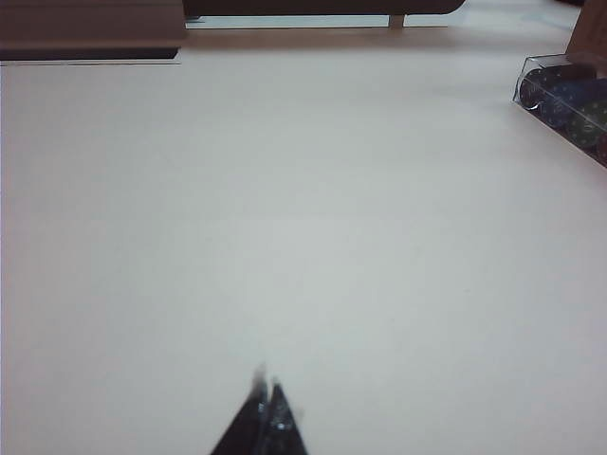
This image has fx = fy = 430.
<question>Compare the depth of point <319, 44> and point <434, 80>. Which is farther?</question>
<answer>point <319, 44></answer>
<question>Compare the depth of point <568, 220> and point <235, 366>. Which is farther?</question>
<answer>point <568, 220></answer>
<question>Compare the depth of point <10, 249> and point <141, 80>. Which is farther?</question>
<answer>point <141, 80></answer>
<question>What's the distance from my viewpoint to point <342, 109> (cm)?</question>
<answer>46.6 centimeters</answer>
<question>Could you tell me how far apart point <342, 109> and point <319, 44> really are (cm)?</question>
<answer>22.5 centimeters</answer>
